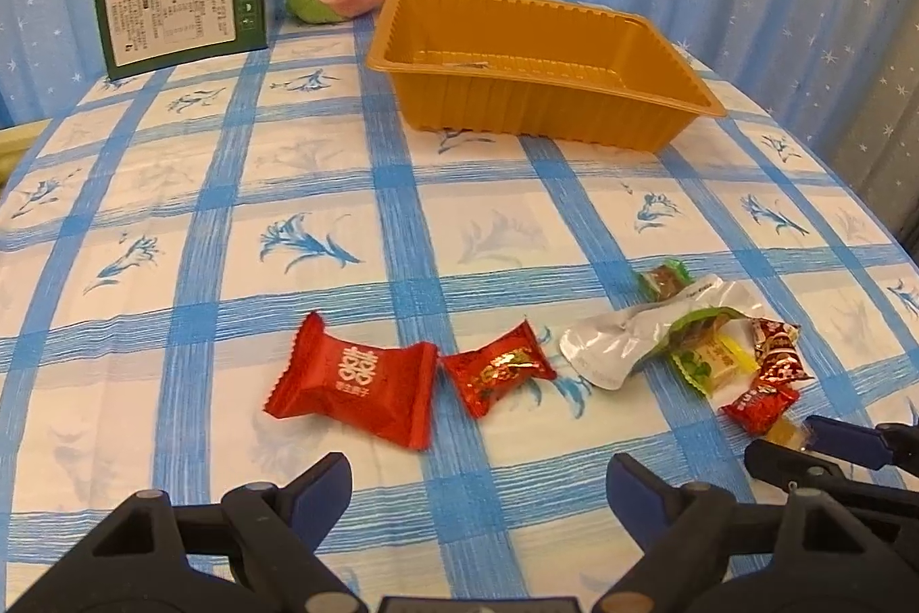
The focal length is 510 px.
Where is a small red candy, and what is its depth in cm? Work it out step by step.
Location: (496, 368)
Edge pixels: (458, 390), (539, 346)
Apparent size = √((539 - 458)² + (390 - 346)²) = 92 px
True size ≈ 4.2 cm
Depth = focal length · true size / apparent size = 510 · 4.2 / 92 = 23.3 cm
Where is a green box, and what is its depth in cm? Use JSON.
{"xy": [183, 14], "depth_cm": 38.9}
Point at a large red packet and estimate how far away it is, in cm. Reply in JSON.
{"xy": [357, 376], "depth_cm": 19.4}
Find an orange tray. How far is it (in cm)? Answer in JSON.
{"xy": [629, 101], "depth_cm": 32.7}
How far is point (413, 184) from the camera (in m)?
0.318
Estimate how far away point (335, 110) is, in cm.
37.1
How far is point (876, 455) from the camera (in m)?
0.174
